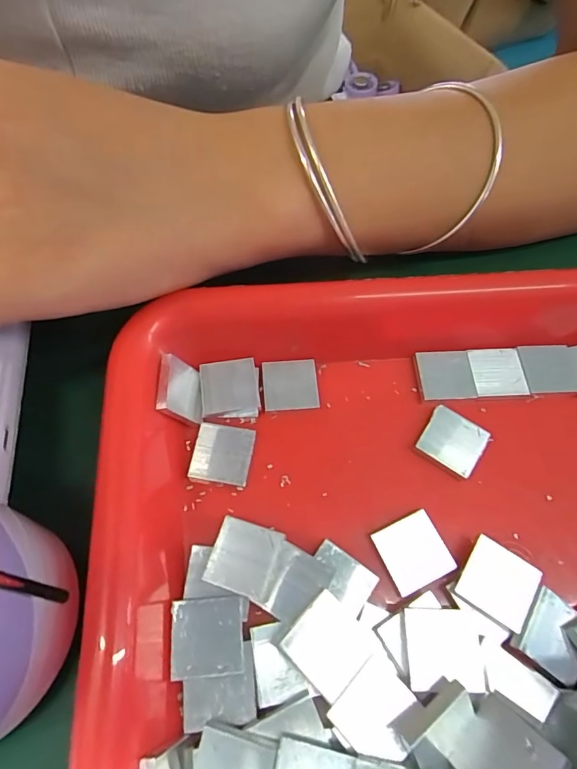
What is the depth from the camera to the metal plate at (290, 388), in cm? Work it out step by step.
Opposite edges: (262, 385), (317, 385)
Real size parallel to the image plane ~ 2.1 cm
Size in the image = 317 - 262 = 55 px
Focal length ~ 440 px
Distance from the camera = focal length * real size / size in the image = 440 * 2.1 / 55 = 16.8 cm
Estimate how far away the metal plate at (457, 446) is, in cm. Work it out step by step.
Opposite edges: (426, 425), (480, 458)
Real size parallel to the image plane ~ 2.2 cm
Size in the image = sqrt((480 - 426)**2 + (458 - 425)**2) = 63 px
Distance from the camera = focal length * real size / size in the image = 440 * 2.2 / 63 = 15.4 cm
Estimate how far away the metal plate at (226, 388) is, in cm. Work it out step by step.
Opposite edges: (200, 388), (259, 388)
Real size parallel to the image plane ~ 2.1 cm
Size in the image = 259 - 200 = 59 px
Distance from the camera = focal length * real size / size in the image = 440 * 2.1 / 59 = 15.7 cm
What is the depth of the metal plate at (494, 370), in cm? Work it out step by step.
Opposite edges: (467, 351), (529, 394)
Real size parallel to the image plane ~ 2.9 cm
Size in the image = sqrt((529 - 467)**2 + (394 - 351)**2) = 75 px
Distance from the camera = focal length * real size / size in the image = 440 * 2.9 / 75 = 17.0 cm
